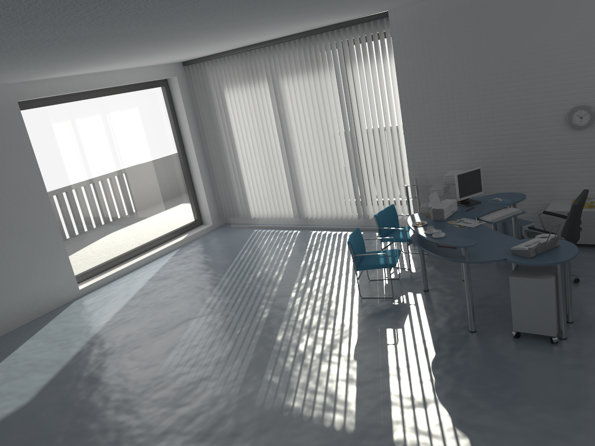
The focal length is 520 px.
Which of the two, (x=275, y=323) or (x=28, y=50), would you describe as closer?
(x=28, y=50)

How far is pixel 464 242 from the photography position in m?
4.65

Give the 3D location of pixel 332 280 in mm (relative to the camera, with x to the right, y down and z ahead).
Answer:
(449, 743, 6686)

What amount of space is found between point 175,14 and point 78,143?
5.04 meters

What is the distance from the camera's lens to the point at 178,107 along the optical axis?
9.61 meters

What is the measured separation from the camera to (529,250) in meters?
4.38

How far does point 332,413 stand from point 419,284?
242cm

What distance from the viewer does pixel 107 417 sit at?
4.64 meters

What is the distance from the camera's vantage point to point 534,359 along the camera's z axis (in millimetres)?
4299

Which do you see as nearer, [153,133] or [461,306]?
[461,306]

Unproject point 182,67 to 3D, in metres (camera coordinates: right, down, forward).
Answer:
(-2.12, -2.87, 9.48)

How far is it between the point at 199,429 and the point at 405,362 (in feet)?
6.14

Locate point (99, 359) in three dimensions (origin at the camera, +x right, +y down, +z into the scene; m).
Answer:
(-2.21, 1.53, 5.76)

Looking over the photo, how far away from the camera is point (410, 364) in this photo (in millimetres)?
4562

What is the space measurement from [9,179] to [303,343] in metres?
4.72

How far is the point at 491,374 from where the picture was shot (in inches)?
166

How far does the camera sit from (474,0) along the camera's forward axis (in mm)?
6381

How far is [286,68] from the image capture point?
8.30 meters

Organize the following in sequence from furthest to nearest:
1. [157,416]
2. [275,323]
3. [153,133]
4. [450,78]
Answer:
[153,133]
[450,78]
[275,323]
[157,416]

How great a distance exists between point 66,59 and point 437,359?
4.77 meters

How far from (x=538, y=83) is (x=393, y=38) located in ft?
6.54

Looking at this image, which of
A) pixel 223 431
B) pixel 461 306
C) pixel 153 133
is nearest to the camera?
pixel 223 431
